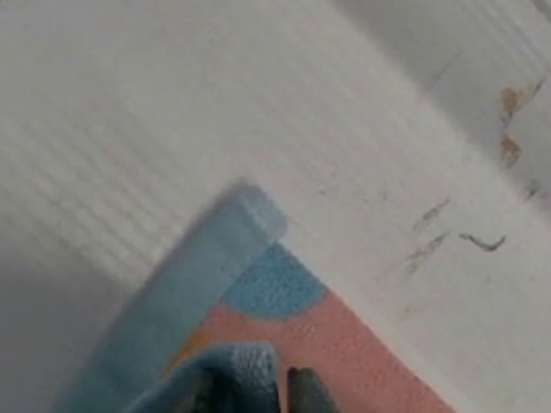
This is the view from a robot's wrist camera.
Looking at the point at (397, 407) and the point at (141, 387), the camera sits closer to the point at (141, 387).
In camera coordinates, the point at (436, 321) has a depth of 0.227 meters.
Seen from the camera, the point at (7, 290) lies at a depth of 0.181 meters.
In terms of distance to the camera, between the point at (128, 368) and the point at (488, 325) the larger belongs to the point at (488, 325).
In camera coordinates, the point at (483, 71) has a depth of 0.229 meters.
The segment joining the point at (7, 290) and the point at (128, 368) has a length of 0.034 meters.
